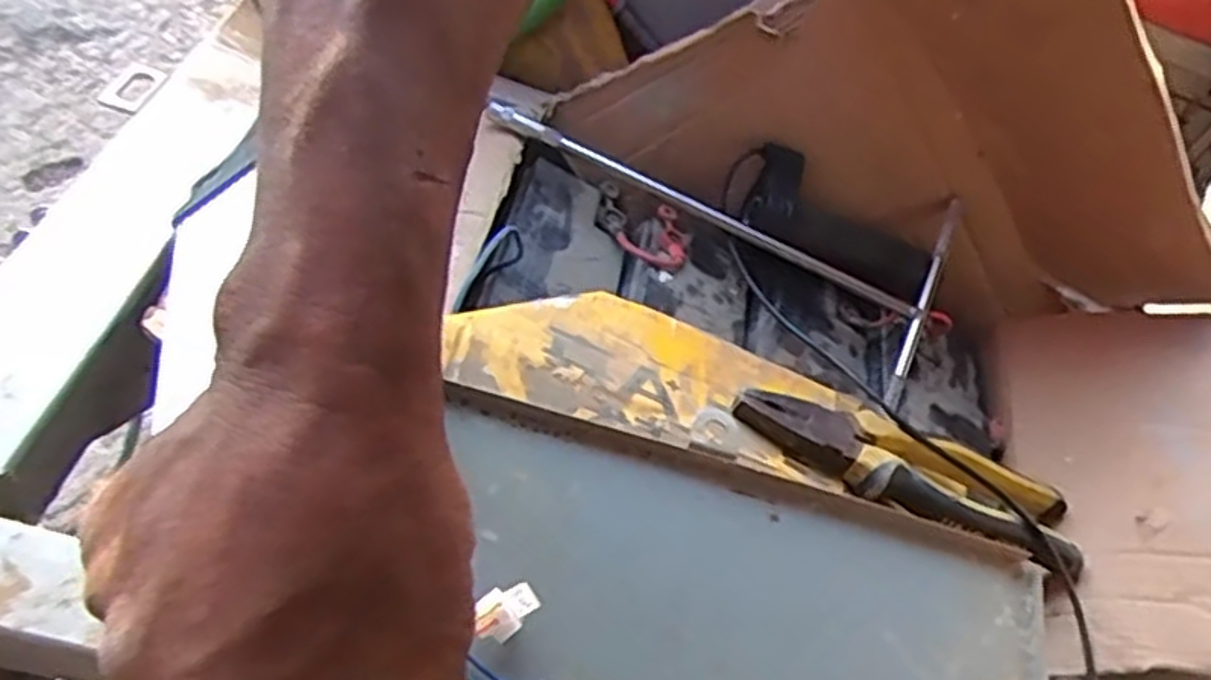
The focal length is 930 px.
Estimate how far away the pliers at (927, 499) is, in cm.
46.2
